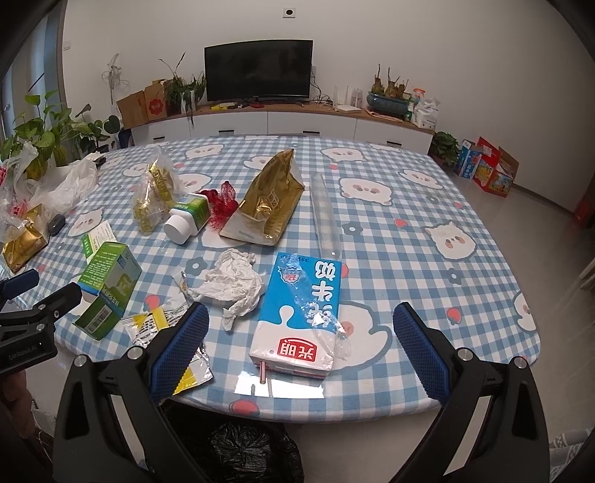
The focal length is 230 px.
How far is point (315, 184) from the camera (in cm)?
39.9
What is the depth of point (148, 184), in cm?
27.9
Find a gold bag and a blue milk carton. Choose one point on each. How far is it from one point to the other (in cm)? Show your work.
Gold bag: at (265, 210), depth ≈ 27.2 cm
Blue milk carton: at (294, 334), depth ≈ 17.0 cm
Gap in the image plane ≈ 11.7 cm
Depth gap = 27.2 − 17.0 = 10.2 cm
Total distance = √(gap in the image plane² + depth gap²) = √(11.7² + 10.2²) = 15.5 cm
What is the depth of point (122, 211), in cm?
32.8
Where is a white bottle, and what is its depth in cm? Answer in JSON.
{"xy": [190, 213], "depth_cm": 26.9}
